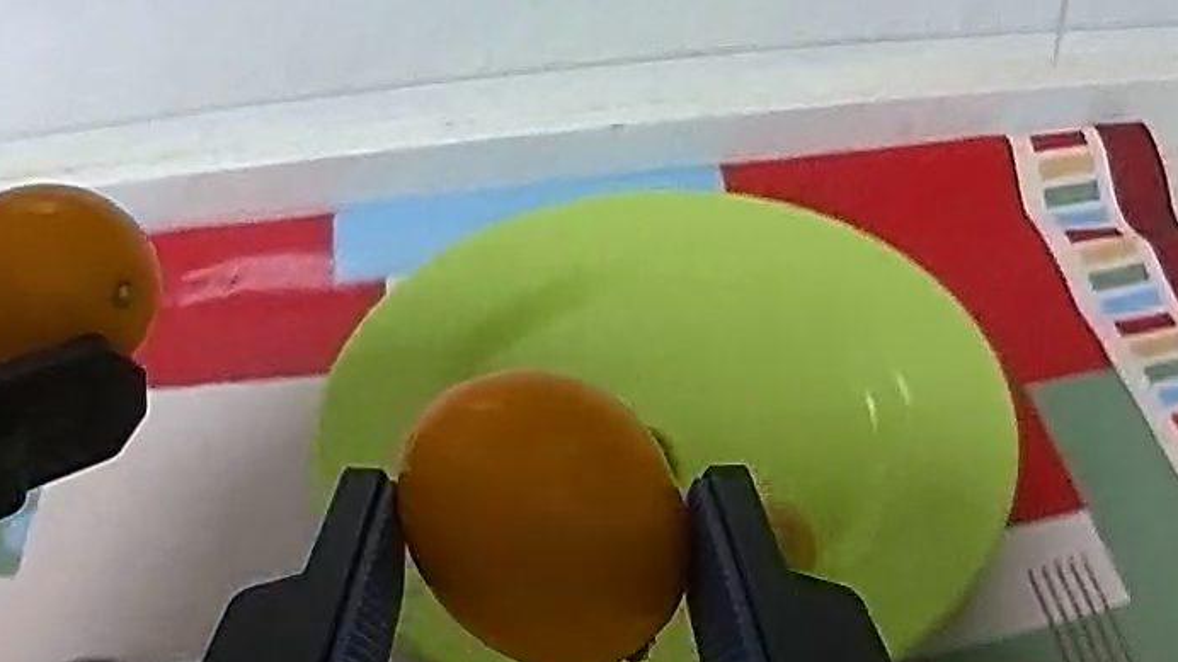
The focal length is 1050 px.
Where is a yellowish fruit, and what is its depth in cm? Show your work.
Location: (542, 506)
Edge pixels: (416, 564), (671, 479)
Span in pixels = sqrt((671 - 416)^2 + (564 - 479)^2) = 269 px
True span: about 3.0 cm
Depth = focal length * true span / span in pixels = 1050 * 3.0 / 269 = 11.7 cm
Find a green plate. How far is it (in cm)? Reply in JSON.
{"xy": [778, 346], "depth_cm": 35.2}
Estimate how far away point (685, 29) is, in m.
0.405
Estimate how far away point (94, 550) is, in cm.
31.1
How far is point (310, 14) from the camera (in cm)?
39.1
